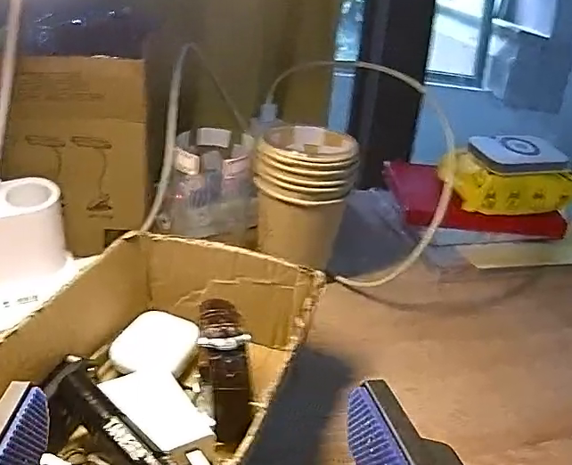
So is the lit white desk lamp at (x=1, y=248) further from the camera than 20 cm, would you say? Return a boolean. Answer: true
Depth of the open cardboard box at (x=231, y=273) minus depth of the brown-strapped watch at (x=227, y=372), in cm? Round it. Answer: 8 cm
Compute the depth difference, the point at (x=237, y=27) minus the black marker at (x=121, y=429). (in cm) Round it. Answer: 25 cm
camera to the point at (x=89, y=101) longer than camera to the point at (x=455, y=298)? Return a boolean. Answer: false
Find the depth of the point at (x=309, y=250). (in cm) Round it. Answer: 41 cm
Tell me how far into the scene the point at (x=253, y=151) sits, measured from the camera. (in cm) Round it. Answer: 40 cm
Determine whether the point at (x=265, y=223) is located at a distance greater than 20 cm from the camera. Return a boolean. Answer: true
